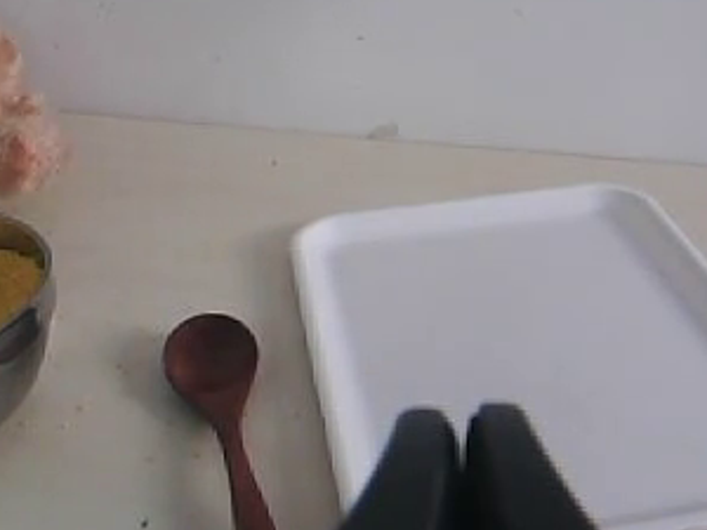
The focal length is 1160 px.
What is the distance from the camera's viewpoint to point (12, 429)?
49.8 cm

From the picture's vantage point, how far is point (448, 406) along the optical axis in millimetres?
490

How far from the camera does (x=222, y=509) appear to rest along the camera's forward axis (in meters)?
0.448

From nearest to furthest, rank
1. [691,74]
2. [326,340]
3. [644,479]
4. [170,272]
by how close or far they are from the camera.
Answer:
[644,479], [326,340], [170,272], [691,74]

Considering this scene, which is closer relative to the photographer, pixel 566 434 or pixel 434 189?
pixel 566 434

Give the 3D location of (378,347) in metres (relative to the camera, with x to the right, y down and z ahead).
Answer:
(0.011, 0.037, 0.533)

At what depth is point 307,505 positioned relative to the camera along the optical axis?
447 millimetres

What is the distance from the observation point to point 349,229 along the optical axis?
24.39 inches

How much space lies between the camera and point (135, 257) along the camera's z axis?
0.619 metres

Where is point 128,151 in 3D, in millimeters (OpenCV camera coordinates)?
(-140, -71, 742)

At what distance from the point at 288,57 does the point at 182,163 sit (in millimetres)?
93

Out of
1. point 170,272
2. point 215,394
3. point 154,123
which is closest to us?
point 215,394

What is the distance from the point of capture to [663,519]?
41.9cm

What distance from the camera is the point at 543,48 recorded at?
26.55 inches

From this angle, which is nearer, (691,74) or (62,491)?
(62,491)

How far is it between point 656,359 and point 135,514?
0.229 meters

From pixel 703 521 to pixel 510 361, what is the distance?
0.416 feet

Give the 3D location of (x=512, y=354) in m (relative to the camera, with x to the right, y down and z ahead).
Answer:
(0.072, 0.040, 0.522)

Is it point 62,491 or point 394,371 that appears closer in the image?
point 62,491

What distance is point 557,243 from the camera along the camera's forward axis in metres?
0.608

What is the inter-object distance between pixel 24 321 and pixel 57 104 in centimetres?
38.3

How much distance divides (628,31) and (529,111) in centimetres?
8.1

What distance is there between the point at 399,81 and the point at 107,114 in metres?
0.209
